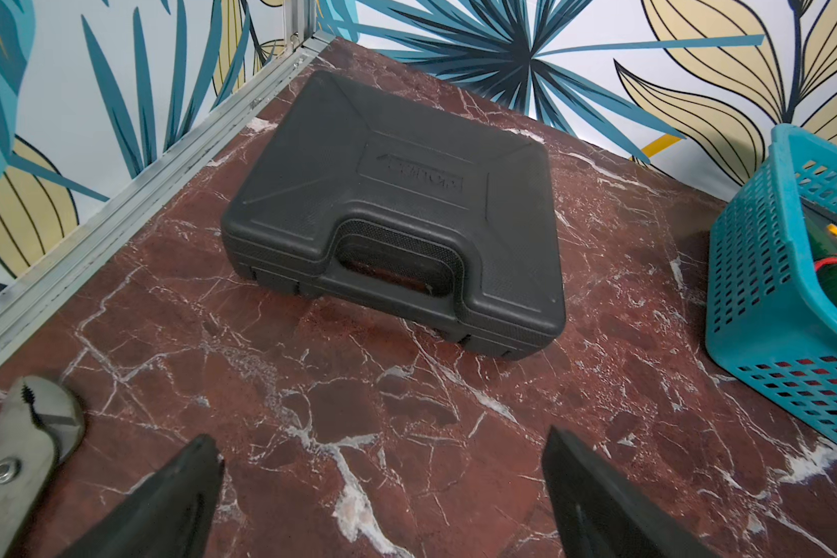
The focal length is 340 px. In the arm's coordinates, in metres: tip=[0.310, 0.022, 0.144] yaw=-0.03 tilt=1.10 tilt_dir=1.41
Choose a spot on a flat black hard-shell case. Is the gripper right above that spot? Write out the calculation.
Flat black hard-shell case: pixel (393, 214)
Spot straight below the gripper: (329, 481)
Gap right in the picture ≈ 0.024 m
Gap up in the picture ≈ 0.142 m
Picture right, in the arm's axes = (cos(yaw), sin(yaw)) = (cos(-0.03), sin(-0.03)) = (1.000, -0.030)
Picture up, in the arm's axes = (-sin(yaw), cos(yaw)) = (0.030, 1.000)
Move = gap right · picture right + gap up · picture up = 0.024 · (1.000, -0.030) + 0.142 · (0.030, 1.000) = (0.028, 0.141) m
Goal = tip + move = (0.310, 0.022) + (0.028, 0.141) = (0.338, 0.163) m
Distance to move = √(0.028² + 0.141²) = 0.144 m
Lined up (within 0.02 m)? 0.144 ≥ 0.02, so no
